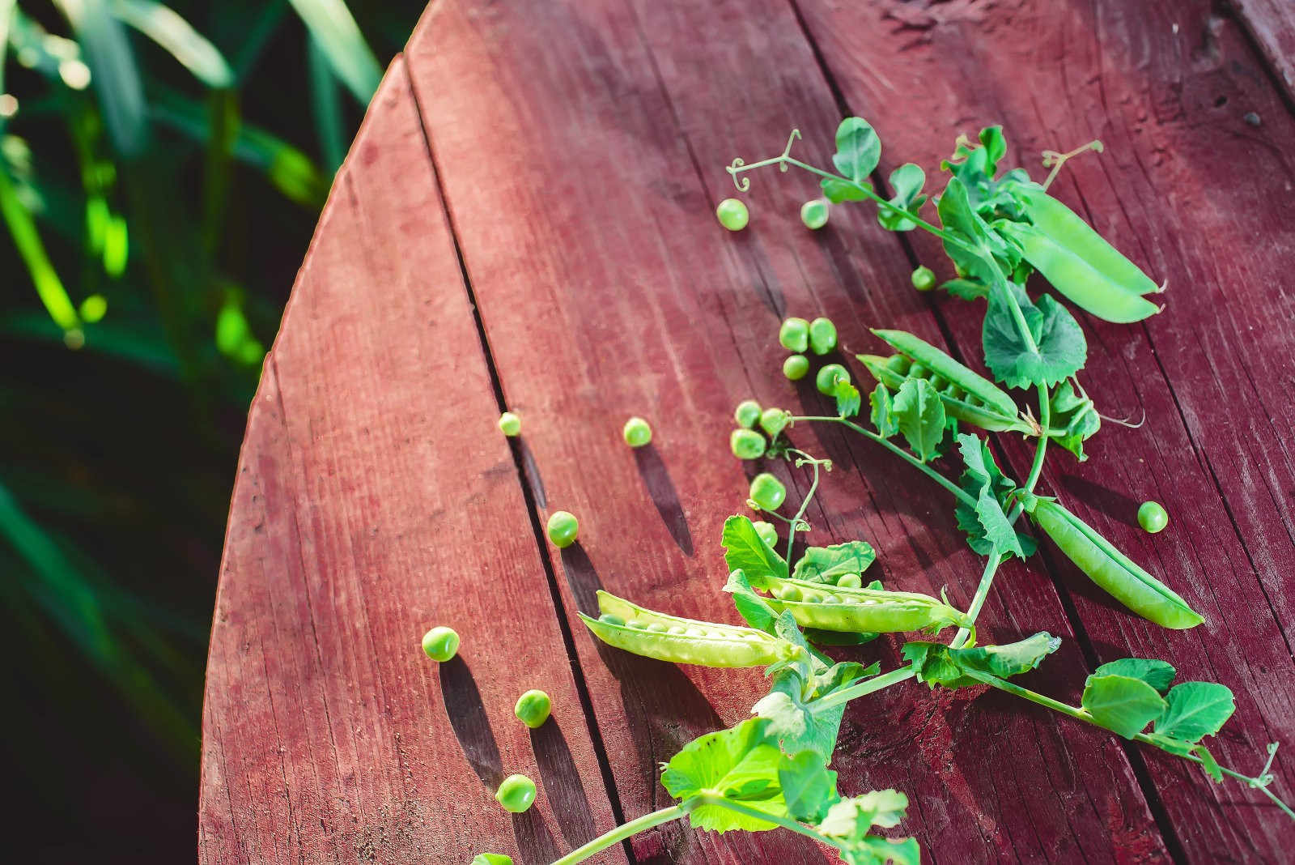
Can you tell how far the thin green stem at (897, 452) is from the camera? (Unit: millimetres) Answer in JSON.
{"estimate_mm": 330}
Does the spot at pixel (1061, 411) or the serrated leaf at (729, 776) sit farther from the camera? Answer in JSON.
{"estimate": "spot at pixel (1061, 411)"}
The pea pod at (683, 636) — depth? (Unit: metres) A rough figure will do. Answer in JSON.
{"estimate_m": 0.31}
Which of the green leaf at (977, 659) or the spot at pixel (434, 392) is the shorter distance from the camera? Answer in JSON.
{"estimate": "green leaf at (977, 659)"}
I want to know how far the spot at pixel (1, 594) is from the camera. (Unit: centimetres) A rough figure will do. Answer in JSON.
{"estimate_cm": 47}
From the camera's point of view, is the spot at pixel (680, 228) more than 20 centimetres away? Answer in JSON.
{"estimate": true}
